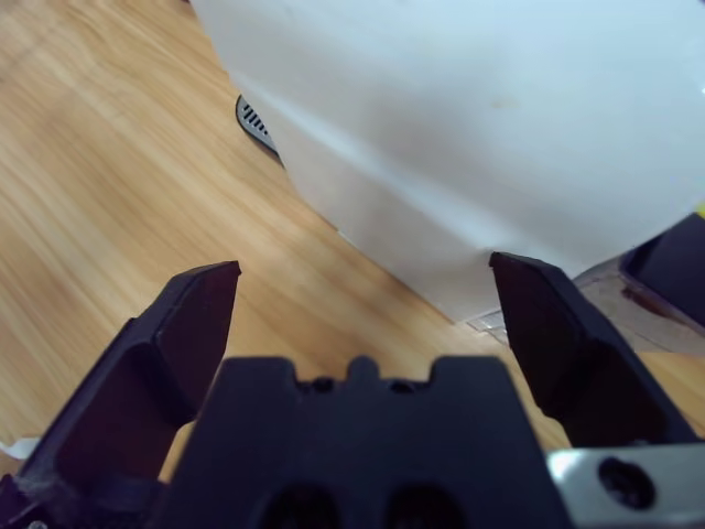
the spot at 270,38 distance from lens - 120 millimeters
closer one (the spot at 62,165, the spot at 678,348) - The spot at 678,348
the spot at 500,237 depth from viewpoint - 118 millimeters
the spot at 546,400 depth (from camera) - 85 millimeters
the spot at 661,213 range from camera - 76 millimeters
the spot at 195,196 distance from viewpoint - 292 millimeters
